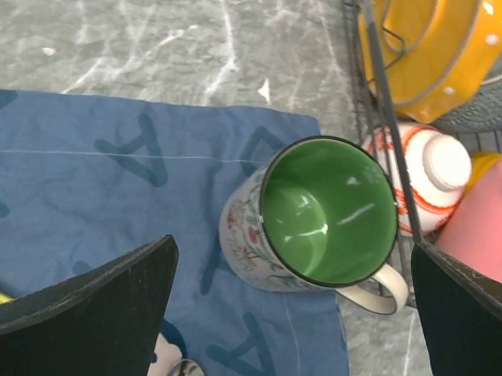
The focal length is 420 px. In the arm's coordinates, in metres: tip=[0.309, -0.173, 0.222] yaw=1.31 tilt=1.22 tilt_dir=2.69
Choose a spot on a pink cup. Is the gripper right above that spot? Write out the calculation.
Pink cup: at (495, 231)
Where the gripper would land: (185, 287)
Error right in the image ~ 0.223 m
Error up in the image ~ 0.047 m
Image right, in the arm's axes = (cos(yaw), sin(yaw)) = (cos(1.31), sin(1.31)) = (0.258, 0.966)
Image up, in the arm's axes = (-sin(yaw), cos(yaw)) = (-0.966, 0.258)
Move = error right * image right + error up * image up = 0.223 * (0.258, 0.966) + 0.047 * (-0.966, 0.258) = (0.012, 0.228) m
New position = tip + move = (0.309, -0.173) + (0.012, 0.228) = (0.321, 0.055) m
Length of the move = sqrt(0.012**2 + 0.228**2) = 0.228 m
Lined up (within 0.02 m)? 0.228 >= 0.02, so no
